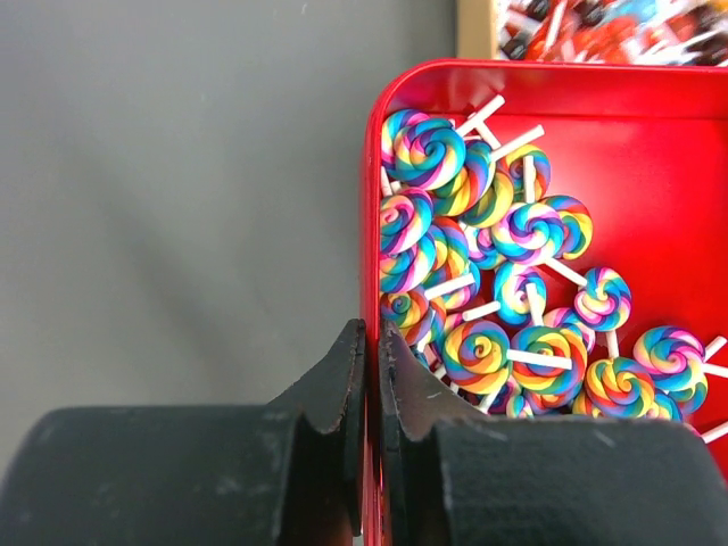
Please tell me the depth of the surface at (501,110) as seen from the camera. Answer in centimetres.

I'd estimate 17.4 cm.

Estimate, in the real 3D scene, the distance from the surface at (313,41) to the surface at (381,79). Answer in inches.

1.5 in

